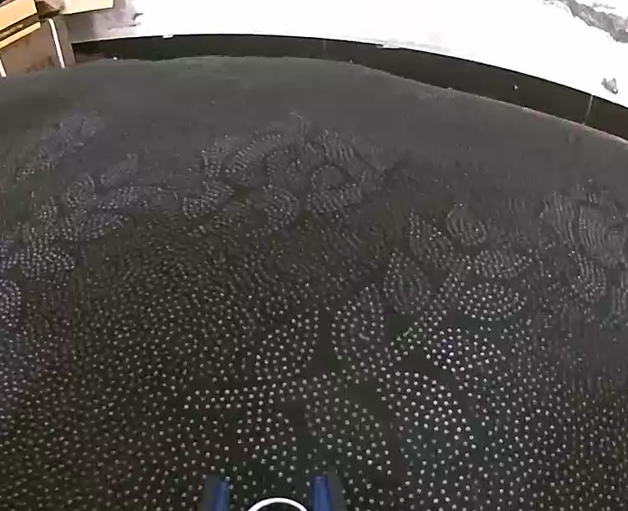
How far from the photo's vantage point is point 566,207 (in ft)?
0.73

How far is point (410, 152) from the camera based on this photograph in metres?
0.25

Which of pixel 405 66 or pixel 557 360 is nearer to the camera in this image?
pixel 557 360

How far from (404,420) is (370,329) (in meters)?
0.04

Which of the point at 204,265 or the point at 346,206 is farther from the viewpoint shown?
the point at 346,206

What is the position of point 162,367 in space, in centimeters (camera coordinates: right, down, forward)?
(-4.7, 3.4, 15.0)

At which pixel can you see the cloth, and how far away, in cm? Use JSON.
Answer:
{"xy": [353, 293], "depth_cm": 17.5}

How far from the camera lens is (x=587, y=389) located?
0.15 m

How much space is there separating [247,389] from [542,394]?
94 millimetres

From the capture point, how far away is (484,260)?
0.624ft

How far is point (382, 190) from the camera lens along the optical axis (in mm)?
223

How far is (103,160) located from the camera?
0.25 metres

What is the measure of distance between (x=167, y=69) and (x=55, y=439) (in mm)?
292

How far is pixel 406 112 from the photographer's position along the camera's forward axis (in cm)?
28.6

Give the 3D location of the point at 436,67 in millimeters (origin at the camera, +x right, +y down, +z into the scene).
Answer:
(359, -565, 1388)

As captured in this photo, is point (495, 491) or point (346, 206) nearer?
point (495, 491)

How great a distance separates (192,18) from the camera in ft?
4.81

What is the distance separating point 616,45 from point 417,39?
583 mm
